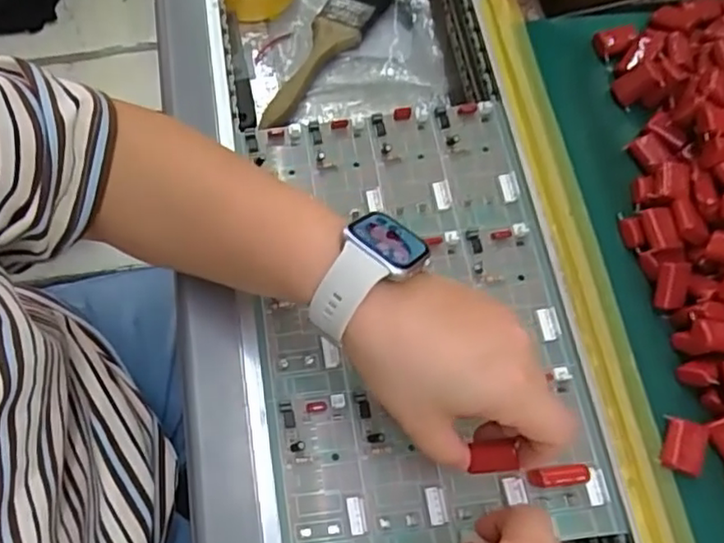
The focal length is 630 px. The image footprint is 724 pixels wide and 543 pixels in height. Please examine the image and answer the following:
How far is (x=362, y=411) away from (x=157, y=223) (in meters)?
0.161

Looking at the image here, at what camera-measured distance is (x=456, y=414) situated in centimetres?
29.4

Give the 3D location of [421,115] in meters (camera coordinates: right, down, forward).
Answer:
(0.039, -0.107, 0.457)

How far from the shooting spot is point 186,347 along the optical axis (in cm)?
36.9

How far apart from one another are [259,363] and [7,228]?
0.161m

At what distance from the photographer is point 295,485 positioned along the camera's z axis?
1.159 feet

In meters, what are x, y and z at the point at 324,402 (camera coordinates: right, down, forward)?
(-0.023, 0.078, 0.373)

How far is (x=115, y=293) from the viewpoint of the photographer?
539 mm

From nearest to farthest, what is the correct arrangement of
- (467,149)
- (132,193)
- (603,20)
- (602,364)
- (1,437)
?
(1,437) < (132,193) < (602,364) < (467,149) < (603,20)

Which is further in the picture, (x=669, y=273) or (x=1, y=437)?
(x=669, y=273)

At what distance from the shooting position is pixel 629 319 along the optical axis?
40.7cm

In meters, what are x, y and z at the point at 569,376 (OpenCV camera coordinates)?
(0.120, 0.063, 0.395)

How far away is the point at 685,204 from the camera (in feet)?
1.369

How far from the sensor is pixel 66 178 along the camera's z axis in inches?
12.87

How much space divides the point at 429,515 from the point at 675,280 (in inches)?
7.79

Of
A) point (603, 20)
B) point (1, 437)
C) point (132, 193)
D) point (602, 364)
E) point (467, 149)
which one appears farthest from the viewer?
point (603, 20)

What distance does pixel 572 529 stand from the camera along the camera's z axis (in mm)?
366

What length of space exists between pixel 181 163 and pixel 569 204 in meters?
0.252

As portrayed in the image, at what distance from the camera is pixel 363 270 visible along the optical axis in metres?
0.279

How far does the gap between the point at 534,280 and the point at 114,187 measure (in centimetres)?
26.2

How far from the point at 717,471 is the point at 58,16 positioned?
777 mm

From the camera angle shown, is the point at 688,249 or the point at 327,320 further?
the point at 688,249

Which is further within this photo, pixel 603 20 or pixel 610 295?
pixel 603 20
